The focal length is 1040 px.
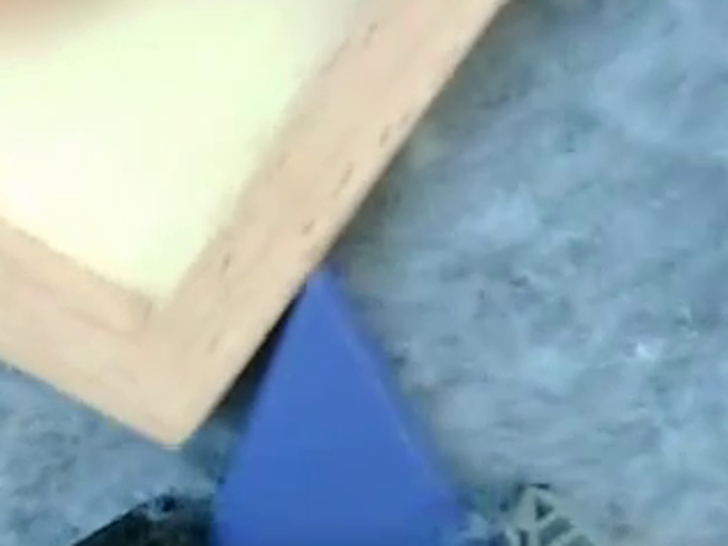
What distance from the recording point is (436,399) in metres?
0.115

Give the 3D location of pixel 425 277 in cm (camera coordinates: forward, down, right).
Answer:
(10.9, 0.1, 0.6)

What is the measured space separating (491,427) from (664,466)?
0.020 m

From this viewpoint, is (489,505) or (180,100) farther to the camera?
(489,505)

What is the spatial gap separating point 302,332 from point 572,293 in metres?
0.029

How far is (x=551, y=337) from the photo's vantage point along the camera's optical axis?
0.370 feet

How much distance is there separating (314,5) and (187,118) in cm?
1.6

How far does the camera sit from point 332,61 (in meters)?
0.094

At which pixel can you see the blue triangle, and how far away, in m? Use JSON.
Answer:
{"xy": [325, 464], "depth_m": 0.111}

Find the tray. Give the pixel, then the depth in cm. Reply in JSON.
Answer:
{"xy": [441, 3], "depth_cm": 9.3}

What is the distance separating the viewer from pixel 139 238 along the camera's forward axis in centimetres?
10.3

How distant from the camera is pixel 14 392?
4.35 inches

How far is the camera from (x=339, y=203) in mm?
99

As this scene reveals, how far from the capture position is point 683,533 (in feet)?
0.405

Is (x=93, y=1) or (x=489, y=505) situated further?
(x=489, y=505)

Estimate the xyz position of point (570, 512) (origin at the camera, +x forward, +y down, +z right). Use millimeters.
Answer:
(113, 26, 22)

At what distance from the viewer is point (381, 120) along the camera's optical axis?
0.096 m
